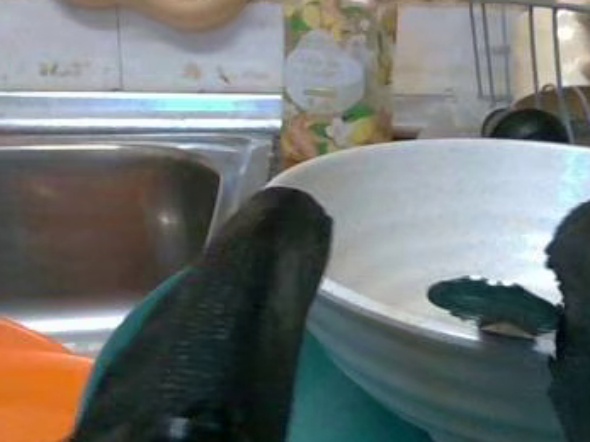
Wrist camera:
Input: Which of these is closer to the viewer: the surface at (17,124) or the surface at (238,310)?
Output: surface at (238,310)
Input: What's the range from the camera to the surface at (398,289), in m?
Output: 0.244
Input: quick check: the surface at (301,9) or the surface at (38,291) closer to cam?
Output: surface at (301,9)
Input: Depth reading at the surface at (51,60), in m?
Output: 0.606
Input: Compute the depth of the surface at (483,43) in camera coordinates. (Unit: m)
Output: 0.583
